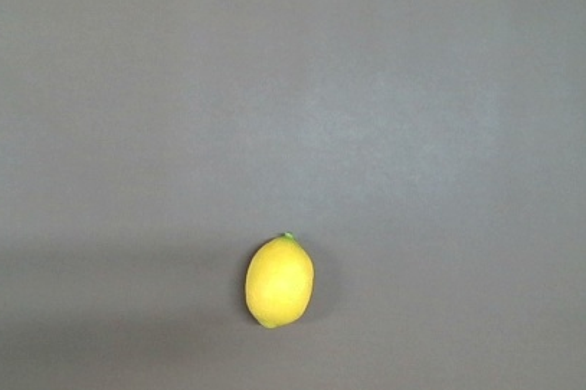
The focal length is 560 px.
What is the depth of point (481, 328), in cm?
57.2
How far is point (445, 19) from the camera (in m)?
0.55
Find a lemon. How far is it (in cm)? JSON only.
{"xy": [278, 278], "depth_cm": 51.5}
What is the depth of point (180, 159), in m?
0.56
